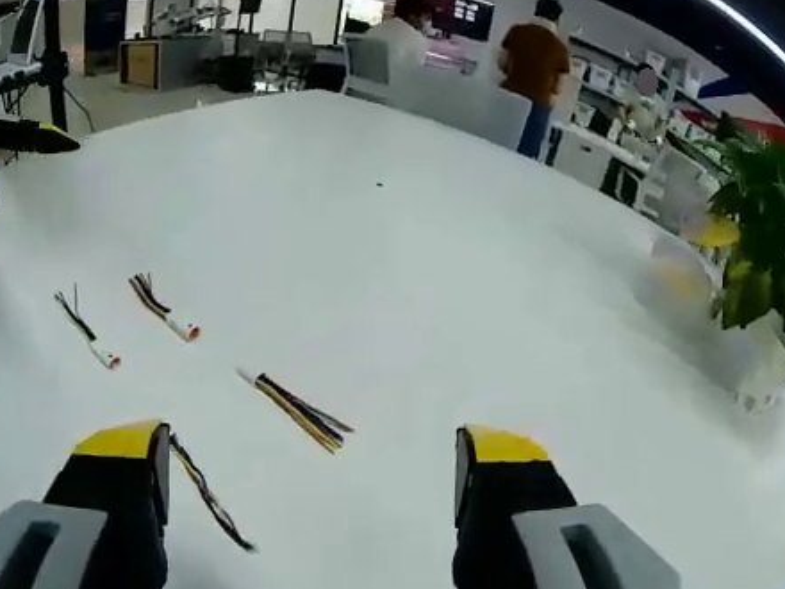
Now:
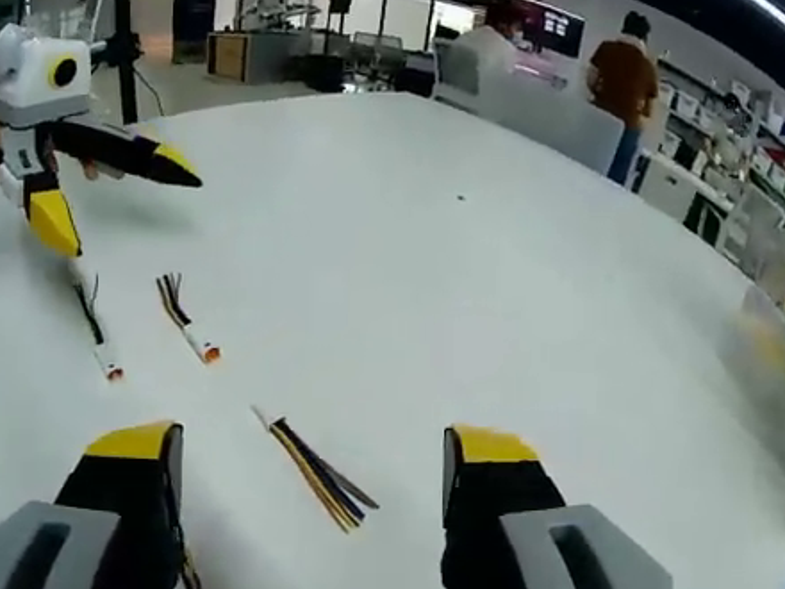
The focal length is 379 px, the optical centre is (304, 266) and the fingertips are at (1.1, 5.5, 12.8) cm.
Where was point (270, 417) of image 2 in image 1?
[253, 374]
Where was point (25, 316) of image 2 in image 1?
[13, 327]
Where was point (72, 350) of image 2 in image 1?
[66, 350]
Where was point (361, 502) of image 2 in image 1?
[339, 428]
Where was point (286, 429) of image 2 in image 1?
[268, 381]
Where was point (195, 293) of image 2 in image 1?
[165, 287]
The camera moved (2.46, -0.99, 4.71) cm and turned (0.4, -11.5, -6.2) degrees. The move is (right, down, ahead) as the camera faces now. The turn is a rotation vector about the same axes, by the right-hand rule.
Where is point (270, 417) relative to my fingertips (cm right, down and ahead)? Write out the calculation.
Match in image 1: (253, 374)
Lens distortion: small
Corrected for the turn = (253, 374) rotated by (-0.4, 11.5, 6.2) degrees = (318, 374)
Disparity in x = 318 - 270 = 48 px
Pixels from centre = 318 - 304 = 14 px
Depth = (focal length * move right - pixels from centre * move ahead) / disparity = (379 * 2.46 - 14 * 4.71) / 48 = (932.34 - 65.94) / 48 = 866.4 / 48 = 18.1 cm
Right of the camera: about -1.7 cm
Down from the camera: about 7.6 cm
Offset = (right, down, depth) - fingertips = (-1.7, 7.6, 18.1) - (1.1, 5.5, 12.8) = (-2.8, 2.1, 5.3) cm
Would the fingertips close on that exact spot? no
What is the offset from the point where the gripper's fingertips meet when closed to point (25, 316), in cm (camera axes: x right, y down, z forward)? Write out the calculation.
Match in image 1: (13, 327)
Lens distortion: too large to triangulate
Depth by eye: about 22.0 cm
Right of the camera: about -20.4 cm
Down from the camera: about 3.7 cm
Offset = (right, down, depth) - fingertips = (-20.4, 3.7, 22.0) - (1.1, 5.5, 12.8) = (-21.5, -1.8, 9.2) cm
Would the fingertips close on that exact spot? no
